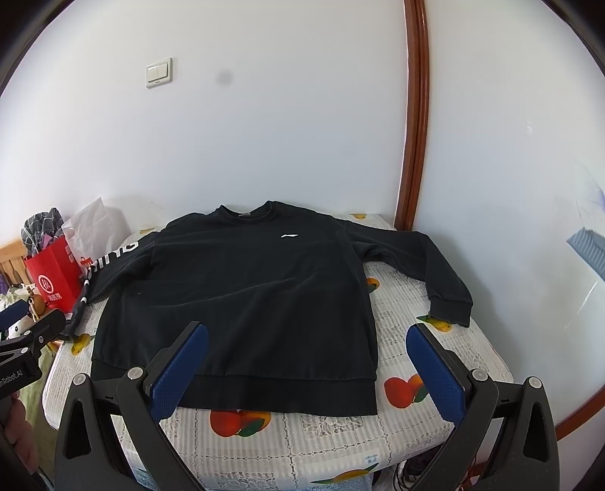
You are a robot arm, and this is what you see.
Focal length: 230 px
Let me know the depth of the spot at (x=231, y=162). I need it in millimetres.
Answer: The spot at (x=231, y=162) sits about 669 millimetres away.
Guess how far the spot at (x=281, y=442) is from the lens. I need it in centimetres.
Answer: The camera is 23.3 centimetres from the spot at (x=281, y=442).
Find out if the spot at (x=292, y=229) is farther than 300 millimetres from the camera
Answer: Yes
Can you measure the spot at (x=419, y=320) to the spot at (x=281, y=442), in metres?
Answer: Straight line: 0.333 metres.
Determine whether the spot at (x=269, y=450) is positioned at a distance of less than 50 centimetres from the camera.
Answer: Yes
